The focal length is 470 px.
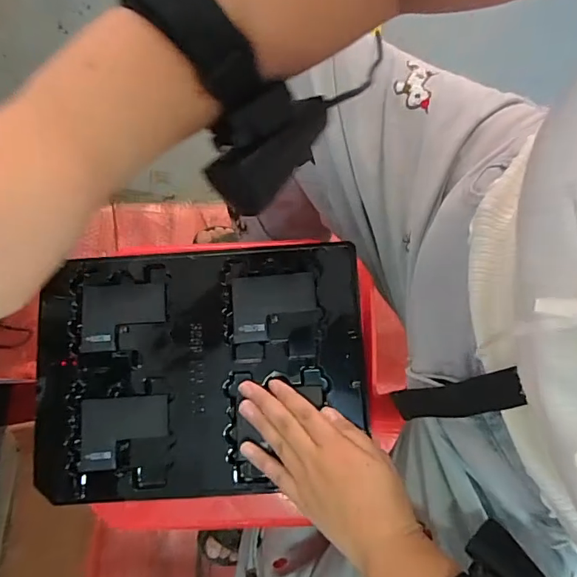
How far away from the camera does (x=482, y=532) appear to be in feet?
1.11

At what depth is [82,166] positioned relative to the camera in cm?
18.1

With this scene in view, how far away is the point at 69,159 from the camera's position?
0.583 feet

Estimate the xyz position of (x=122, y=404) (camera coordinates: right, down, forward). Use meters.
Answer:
(-0.148, 0.104, 0.417)

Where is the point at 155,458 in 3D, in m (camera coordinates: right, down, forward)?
(-0.117, 0.150, 0.409)

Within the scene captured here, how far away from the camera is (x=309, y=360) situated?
421 millimetres

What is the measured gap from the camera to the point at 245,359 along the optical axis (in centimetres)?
41.9

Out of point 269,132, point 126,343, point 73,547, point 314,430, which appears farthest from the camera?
point 73,547

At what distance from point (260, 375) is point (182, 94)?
273mm

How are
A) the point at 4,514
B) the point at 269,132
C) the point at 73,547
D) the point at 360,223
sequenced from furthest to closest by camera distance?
the point at 73,547 → the point at 4,514 → the point at 360,223 → the point at 269,132

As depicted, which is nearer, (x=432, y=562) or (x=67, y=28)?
(x=432, y=562)

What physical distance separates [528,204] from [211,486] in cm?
33.8

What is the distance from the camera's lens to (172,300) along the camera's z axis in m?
0.43

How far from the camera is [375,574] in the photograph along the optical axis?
325 millimetres

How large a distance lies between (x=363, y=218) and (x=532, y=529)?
30.1 centimetres

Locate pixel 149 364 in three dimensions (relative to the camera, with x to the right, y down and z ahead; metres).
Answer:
(-0.126, 0.068, 0.421)

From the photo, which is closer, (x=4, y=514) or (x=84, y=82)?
(x=84, y=82)

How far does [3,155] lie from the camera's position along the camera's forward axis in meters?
0.17

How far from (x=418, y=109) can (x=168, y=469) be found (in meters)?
0.40

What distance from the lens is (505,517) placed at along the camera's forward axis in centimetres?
34.9

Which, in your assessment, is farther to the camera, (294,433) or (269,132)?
(294,433)

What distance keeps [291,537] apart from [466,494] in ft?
0.78

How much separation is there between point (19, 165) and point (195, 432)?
0.30 meters
